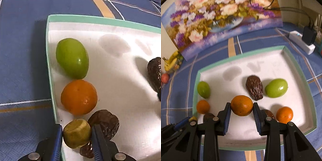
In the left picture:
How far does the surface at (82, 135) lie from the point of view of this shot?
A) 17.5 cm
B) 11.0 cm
B
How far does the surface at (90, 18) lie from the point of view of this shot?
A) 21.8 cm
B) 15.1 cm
A
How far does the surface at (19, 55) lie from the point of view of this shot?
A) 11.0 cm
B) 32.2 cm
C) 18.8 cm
C
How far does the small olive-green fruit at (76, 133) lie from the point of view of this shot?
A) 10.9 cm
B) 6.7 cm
A
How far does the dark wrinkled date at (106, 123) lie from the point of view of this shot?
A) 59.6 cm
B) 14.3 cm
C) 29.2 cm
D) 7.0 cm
B
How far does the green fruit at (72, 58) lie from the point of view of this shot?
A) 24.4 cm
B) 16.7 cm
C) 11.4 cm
B
